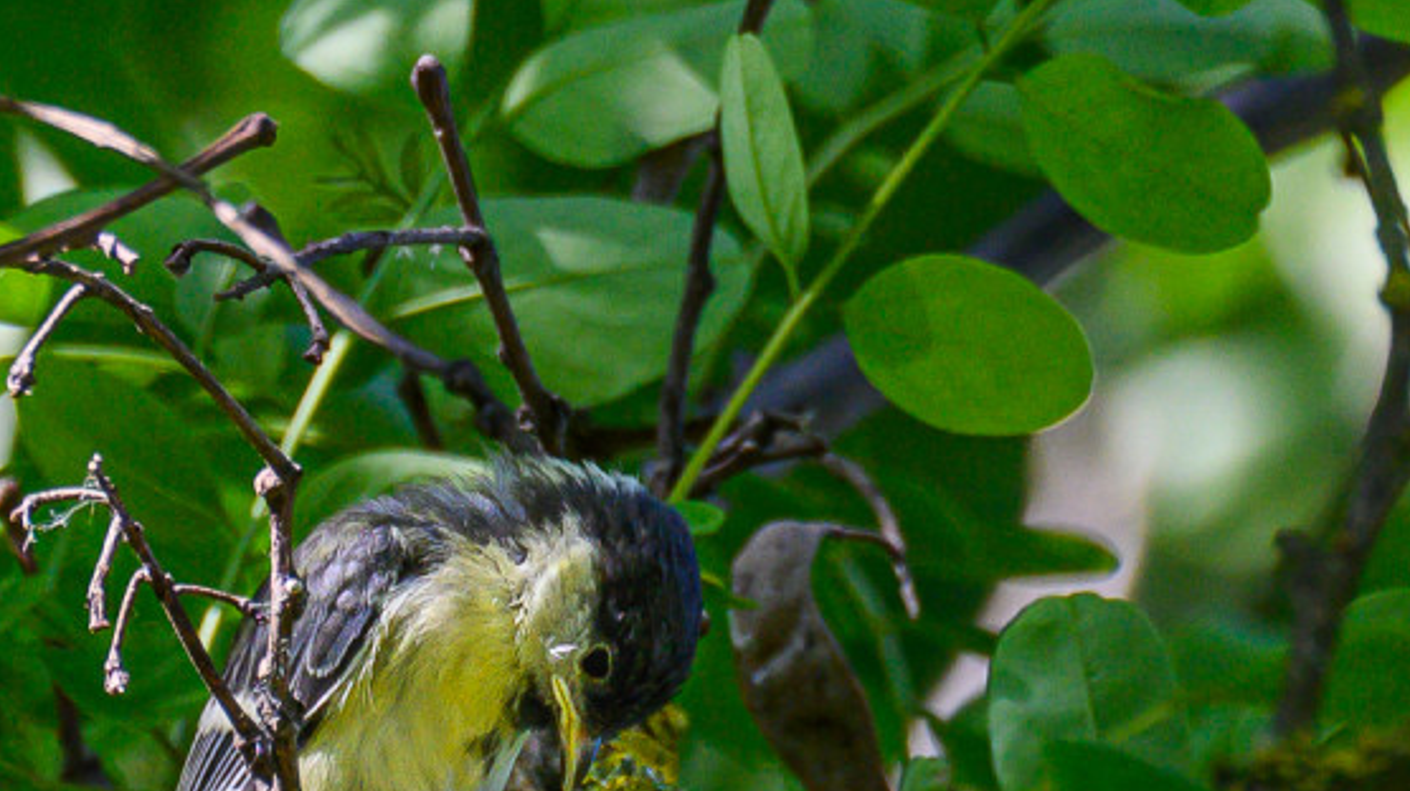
[INFO] grip width for the bare twig seen at (485,259): 3 mm
[INFO] the bare twig seen at (485,259) major axis length: 44 mm
[INFO] greater camera distance (the bare twig seen at (485,259), the yellow-breasted bird seen at (432,688)): The yellow-breasted bird
